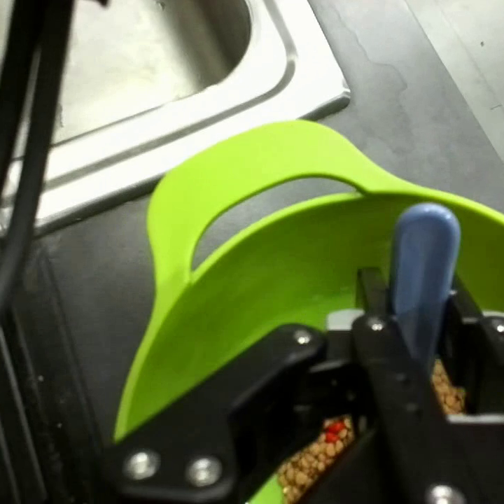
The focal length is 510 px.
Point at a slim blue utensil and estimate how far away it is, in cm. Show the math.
Position in the image: (428, 241)
Opposite edges: (391, 281), (451, 287)
Apparent span = √((451 - 391)² + (287 - 281)²) = 60 px
Physical span ≈ 1.7 cm
Distance from the camera = focal length · physical span / apparent span = 510 · 1.7 / 60 = 14.4 cm
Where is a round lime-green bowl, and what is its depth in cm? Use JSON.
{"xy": [276, 280], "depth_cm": 22.8}
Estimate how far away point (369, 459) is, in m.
0.085
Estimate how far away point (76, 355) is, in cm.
25.7
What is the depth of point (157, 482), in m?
0.079
